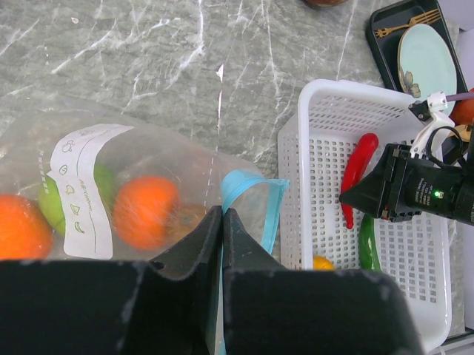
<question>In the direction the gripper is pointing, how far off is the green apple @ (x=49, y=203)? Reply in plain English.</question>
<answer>The forward offset of the green apple @ (x=49, y=203) from the gripper's fingertips along the gripper's axis is 5.8 centimeters.</answer>
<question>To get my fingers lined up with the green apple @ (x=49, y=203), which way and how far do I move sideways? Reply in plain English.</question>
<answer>Measured left/right from the fingertips, the green apple @ (x=49, y=203) sits 15.5 centimeters left.</answer>
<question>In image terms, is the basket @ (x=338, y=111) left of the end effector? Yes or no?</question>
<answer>No.</answer>
